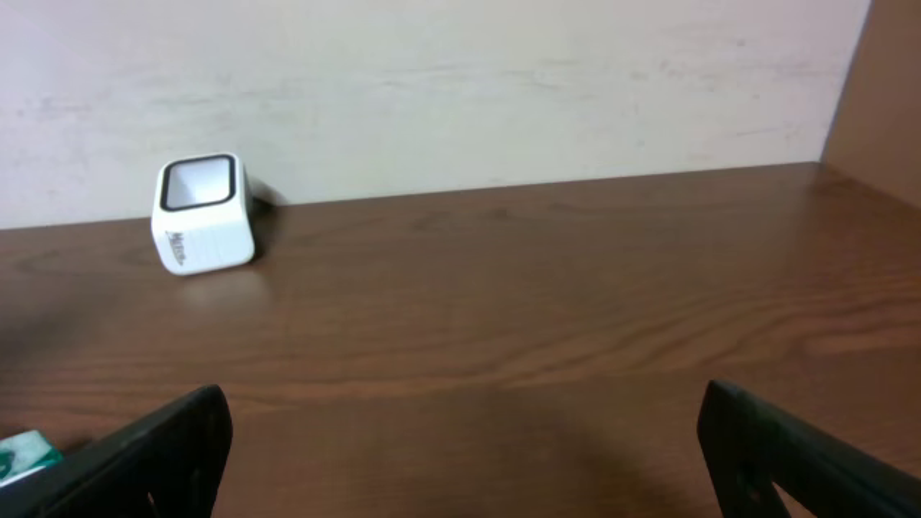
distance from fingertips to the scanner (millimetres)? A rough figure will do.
431

